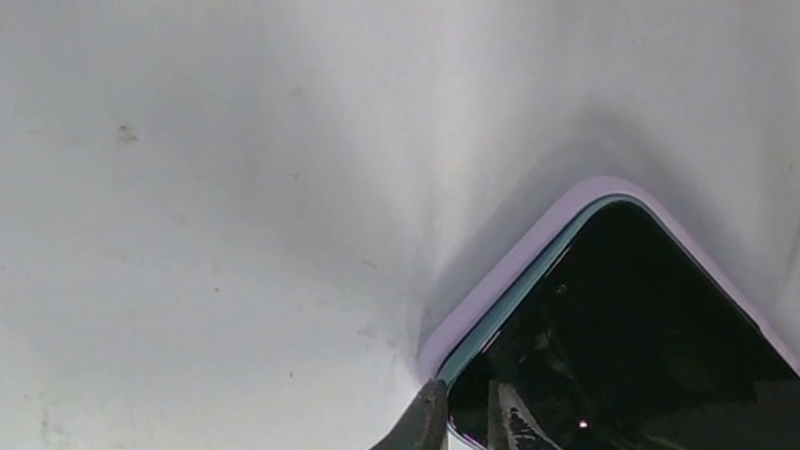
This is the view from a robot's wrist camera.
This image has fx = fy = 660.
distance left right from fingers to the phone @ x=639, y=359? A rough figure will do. 46 mm to the right
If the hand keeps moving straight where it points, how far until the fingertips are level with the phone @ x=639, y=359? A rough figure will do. 17 mm
